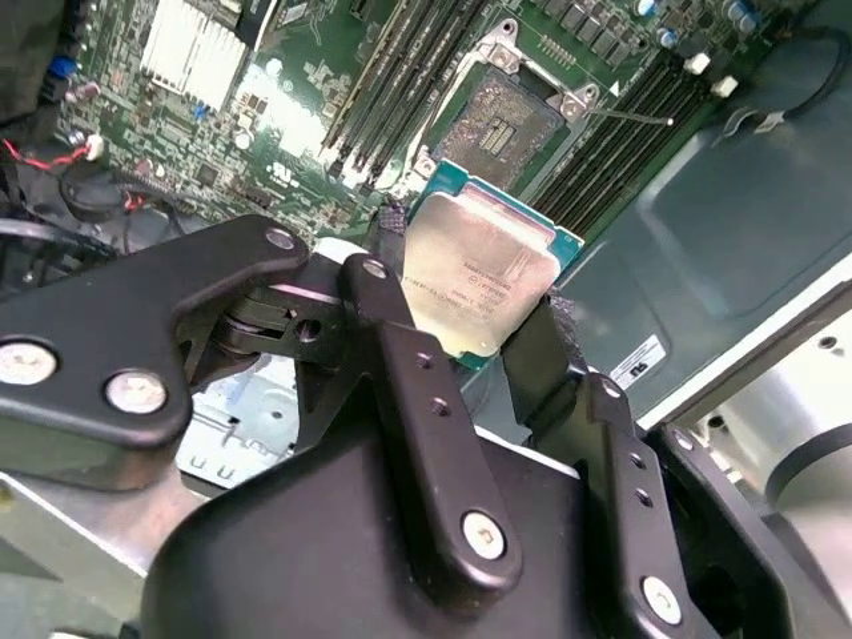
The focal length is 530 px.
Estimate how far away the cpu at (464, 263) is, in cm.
14.9
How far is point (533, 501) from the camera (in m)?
0.081
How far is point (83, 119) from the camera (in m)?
0.299
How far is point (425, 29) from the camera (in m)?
0.266
